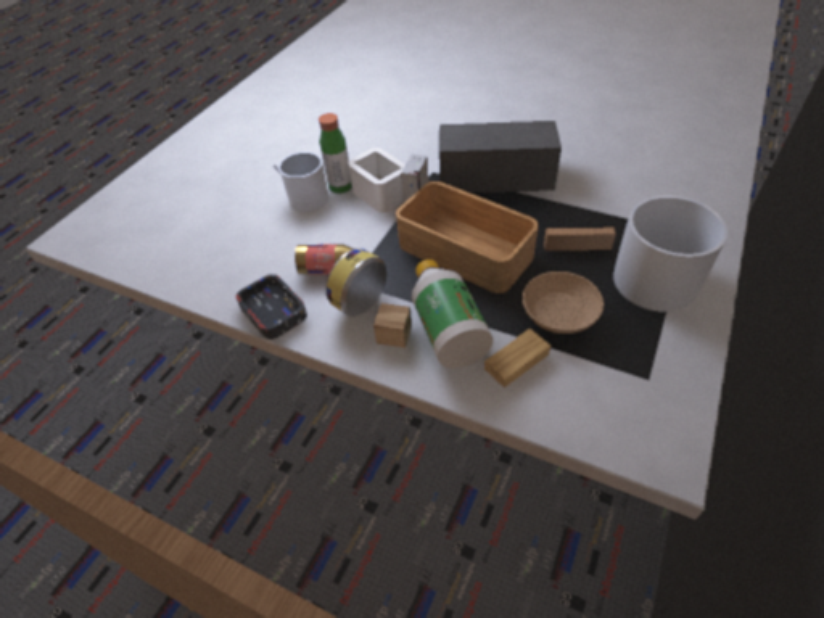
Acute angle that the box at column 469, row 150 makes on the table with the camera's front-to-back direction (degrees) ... 84°
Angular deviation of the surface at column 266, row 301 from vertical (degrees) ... 90°
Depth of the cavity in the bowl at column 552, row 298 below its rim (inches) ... 0.9 inches
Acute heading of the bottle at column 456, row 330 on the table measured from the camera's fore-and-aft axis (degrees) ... 14°
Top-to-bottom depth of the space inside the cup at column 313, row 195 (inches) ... 2.4 inches
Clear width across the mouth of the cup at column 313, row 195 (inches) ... 2.5 inches
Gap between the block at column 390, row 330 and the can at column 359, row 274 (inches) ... 1.1 inches
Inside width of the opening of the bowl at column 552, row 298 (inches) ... 3.8 inches
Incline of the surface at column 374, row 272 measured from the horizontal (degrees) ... 90°
